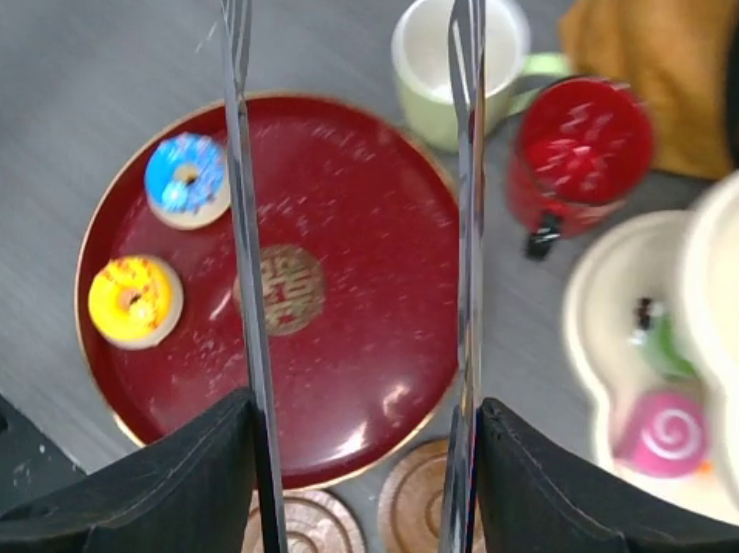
If a grasp were aimed at the exact centre of this view, on which side of the gripper would the yellow donut located at (136, 295) be, right or left?
=> left
If the image centre were the origin and the x-axis pointed left, would the blue donut located at (184, 172)'s x value be positive or negative?
=> positive
Seen from the camera, would moving rightward make the gripper's sideways miss of the blue donut located at (184, 172) worse?
=> yes
